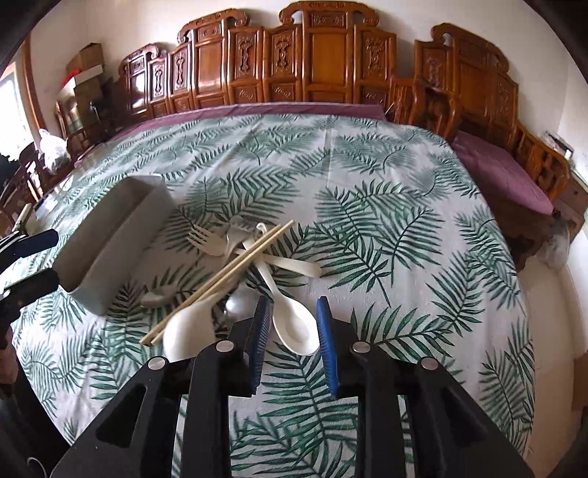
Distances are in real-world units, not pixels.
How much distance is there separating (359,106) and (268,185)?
90.7cm

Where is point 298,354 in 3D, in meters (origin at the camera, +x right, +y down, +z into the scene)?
(0.005, 0.087, 0.171)

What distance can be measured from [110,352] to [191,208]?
0.726 feet

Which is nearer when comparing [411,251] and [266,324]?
[266,324]

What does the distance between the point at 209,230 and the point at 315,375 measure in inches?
8.02

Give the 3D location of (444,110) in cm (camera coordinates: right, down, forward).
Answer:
(51.0, -46.4, 52.9)

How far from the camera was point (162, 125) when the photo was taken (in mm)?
1027

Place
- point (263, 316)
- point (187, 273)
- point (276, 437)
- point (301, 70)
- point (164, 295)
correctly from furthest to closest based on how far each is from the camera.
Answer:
point (301, 70) > point (187, 273) > point (164, 295) > point (276, 437) > point (263, 316)

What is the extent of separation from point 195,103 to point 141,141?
80.9 centimetres

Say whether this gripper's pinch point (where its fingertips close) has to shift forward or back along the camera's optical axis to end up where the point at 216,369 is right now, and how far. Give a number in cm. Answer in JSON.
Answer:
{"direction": "back", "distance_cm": 6.5}

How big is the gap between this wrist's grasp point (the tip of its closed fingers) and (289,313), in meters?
0.064

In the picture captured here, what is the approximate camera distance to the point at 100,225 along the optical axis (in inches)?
10.18

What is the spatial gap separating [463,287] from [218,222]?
0.303 m

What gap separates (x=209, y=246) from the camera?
24.9 centimetres

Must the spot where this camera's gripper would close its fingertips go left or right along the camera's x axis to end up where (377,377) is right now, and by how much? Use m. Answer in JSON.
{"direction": "right", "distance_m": 0.027}

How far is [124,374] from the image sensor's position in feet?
0.494

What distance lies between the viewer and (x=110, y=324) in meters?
0.184

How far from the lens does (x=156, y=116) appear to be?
1.215 metres

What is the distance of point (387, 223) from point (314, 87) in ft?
3.461

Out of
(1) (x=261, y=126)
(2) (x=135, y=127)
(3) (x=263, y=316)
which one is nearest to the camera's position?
(3) (x=263, y=316)

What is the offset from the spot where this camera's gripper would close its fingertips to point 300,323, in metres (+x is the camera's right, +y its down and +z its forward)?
(0.005, 0.026, 0.054)

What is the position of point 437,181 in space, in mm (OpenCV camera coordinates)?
(250, -116, 322)

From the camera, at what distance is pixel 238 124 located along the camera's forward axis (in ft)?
1.698

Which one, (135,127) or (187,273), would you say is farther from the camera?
(135,127)

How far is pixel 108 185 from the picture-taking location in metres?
0.391

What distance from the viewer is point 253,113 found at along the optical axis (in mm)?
898

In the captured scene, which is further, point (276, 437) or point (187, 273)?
point (187, 273)
